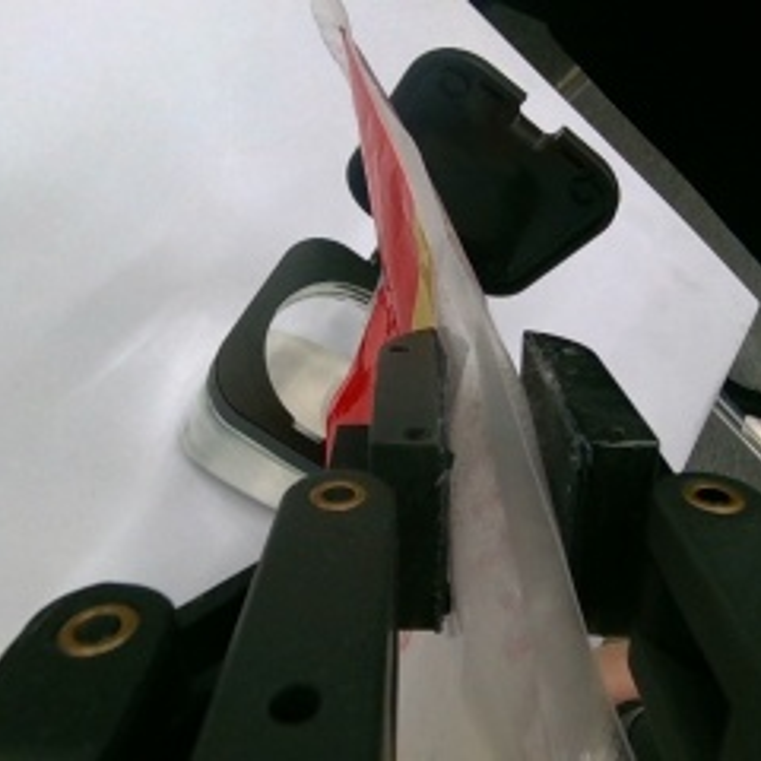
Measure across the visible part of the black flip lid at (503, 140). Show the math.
True size ≈ 6.9 cm
Opposite edges: (458, 50), (563, 260)
Apparent size = √((563 − 458)² + (260 − 50)²) = 235 px
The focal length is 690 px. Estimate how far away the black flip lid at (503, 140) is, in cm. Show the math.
Distance from the camera = focal length × true size / apparent size = 690 × 6.9 / 235 = 20.3 cm
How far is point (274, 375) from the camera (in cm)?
30.2
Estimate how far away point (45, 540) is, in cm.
24.5
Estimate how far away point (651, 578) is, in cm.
7.7
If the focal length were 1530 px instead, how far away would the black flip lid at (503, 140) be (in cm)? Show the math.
Distance from the camera = focal length × true size / apparent size = 1530 × 6.9 / 235 = 44.9 cm
